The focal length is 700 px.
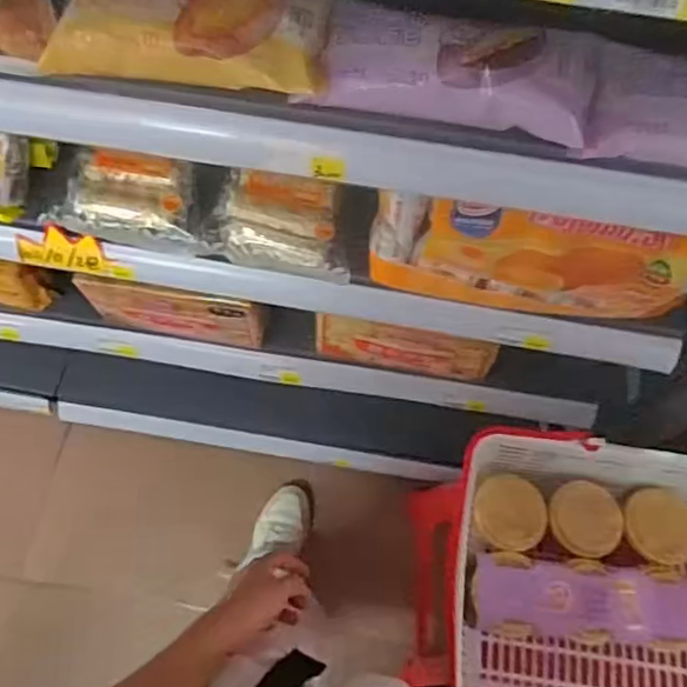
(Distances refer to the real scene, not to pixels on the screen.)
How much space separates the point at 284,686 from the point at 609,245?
0.433 metres

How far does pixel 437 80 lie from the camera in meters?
0.460

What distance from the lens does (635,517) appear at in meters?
0.830

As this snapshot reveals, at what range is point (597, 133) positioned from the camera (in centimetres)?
45.8

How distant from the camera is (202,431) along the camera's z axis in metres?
1.309

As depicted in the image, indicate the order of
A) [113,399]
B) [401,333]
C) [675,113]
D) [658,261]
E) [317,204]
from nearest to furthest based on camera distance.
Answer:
[675,113] → [658,261] → [317,204] → [401,333] → [113,399]

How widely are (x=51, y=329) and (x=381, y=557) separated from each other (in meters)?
0.706

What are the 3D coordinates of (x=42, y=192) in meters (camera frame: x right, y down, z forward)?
(-0.324, -0.164, 0.736)

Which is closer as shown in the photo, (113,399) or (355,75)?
(355,75)

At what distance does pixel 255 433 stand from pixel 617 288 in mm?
808

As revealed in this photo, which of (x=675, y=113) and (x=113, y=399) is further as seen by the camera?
(x=113, y=399)

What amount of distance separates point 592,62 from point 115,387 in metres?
1.031

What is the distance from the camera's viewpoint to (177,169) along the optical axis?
2.344 feet

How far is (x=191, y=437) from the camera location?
1315 millimetres

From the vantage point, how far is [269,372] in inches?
37.73

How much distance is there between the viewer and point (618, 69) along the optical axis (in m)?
0.463

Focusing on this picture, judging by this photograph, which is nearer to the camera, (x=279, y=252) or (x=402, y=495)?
(x=279, y=252)

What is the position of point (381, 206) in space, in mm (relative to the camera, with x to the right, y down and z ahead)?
(35, -128, 632)

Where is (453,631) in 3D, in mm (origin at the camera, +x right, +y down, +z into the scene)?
(105, 268, 722)

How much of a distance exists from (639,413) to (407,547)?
1.773 ft

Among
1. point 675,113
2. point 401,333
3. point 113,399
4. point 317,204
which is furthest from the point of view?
point 113,399

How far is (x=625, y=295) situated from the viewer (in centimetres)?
64.1

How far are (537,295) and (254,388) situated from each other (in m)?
0.709
